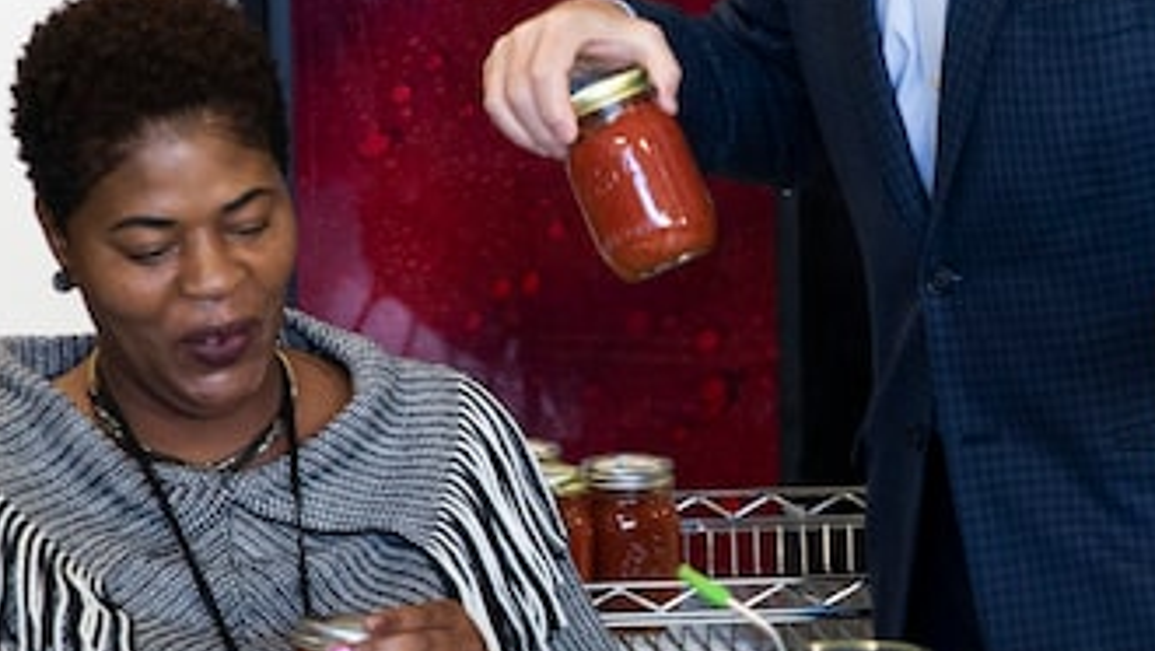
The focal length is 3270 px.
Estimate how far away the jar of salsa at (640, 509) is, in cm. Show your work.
Edge pixels: (634, 453), (634, 582)
True size ≈ 11.9 cm
Size in the image = 582 - 453 = 129 px
Distance from the camera = focal length * true size / size in the image = 3270 * 11.9 / 129 = 301.7 cm
